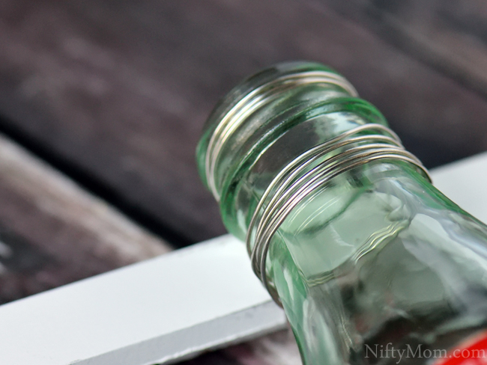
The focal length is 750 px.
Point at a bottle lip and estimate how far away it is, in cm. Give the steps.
Location: (252, 102)
Endpoints: (197, 152), (317, 63)
Span in the image = sqrt((317 - 197)^2 + (152 - 63)^2) = 149 px
Physical span ≈ 2.5 cm
Distance = focal length * physical span / span in the image = 750 * 2.5 / 149 = 12.6 cm
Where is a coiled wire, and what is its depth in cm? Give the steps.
Location: (315, 179)
Endpoints: (246, 240), (385, 126)
Span in the image = sqrt((385 - 246)^2 + (240 - 126)^2) = 180 px
Physical span ≈ 2.8 cm
Distance = focal length * physical span / span in the image = 750 * 2.8 / 180 = 11.7 cm
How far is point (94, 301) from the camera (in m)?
0.14
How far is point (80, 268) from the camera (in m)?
0.15
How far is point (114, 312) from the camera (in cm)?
13.7
